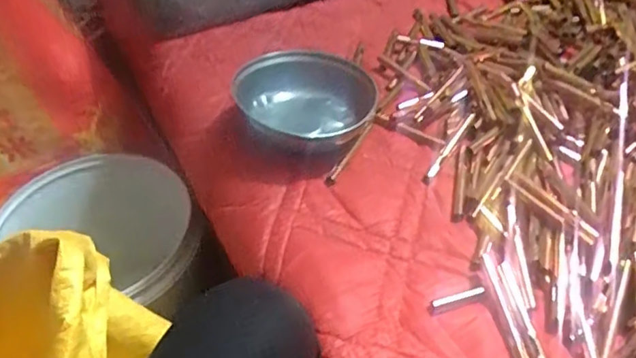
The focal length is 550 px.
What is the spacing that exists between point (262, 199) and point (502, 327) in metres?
0.232

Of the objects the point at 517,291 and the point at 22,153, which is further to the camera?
the point at 22,153

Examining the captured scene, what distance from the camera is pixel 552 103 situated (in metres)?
0.560

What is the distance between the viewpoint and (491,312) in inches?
16.47

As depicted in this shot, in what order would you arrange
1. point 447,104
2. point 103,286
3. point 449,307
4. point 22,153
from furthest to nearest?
1. point 22,153
2. point 447,104
3. point 103,286
4. point 449,307

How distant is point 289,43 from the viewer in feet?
2.401

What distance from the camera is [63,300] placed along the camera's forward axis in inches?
16.89

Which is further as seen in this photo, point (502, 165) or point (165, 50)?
point (165, 50)

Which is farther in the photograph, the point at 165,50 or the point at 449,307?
the point at 165,50

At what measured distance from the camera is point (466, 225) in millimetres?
481

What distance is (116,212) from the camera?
0.868m

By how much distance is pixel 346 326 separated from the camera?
0.407m

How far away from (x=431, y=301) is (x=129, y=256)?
0.645 m

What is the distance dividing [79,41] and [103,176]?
1.218 feet

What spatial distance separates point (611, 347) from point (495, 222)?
12.8cm

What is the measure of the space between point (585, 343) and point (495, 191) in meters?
0.149

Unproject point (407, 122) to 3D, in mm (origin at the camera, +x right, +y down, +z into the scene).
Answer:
(92, -58, 564)

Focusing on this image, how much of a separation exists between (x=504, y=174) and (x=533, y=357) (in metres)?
0.180

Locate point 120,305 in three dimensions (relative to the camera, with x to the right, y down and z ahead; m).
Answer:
(-0.185, 0.119, 0.512)

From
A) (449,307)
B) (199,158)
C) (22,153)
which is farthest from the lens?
(22,153)

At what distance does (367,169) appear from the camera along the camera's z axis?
1.734ft

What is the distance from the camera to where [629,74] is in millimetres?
566

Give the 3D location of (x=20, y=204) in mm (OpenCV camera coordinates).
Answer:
(-442, 38, 815)
